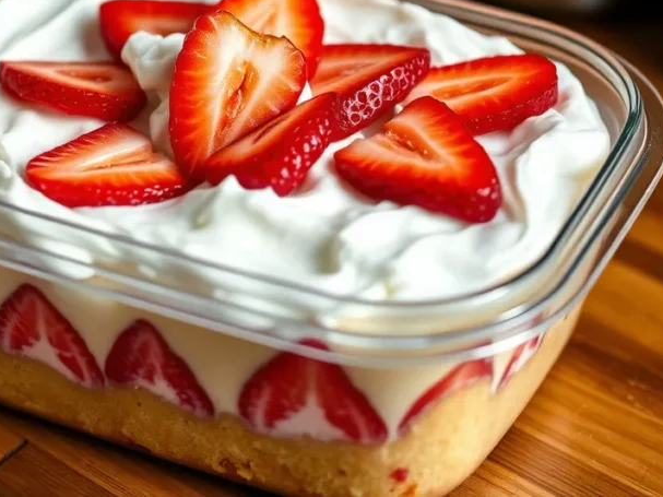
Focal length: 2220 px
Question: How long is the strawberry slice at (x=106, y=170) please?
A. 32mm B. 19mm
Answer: A

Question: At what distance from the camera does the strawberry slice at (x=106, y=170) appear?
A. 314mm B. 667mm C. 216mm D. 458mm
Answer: D

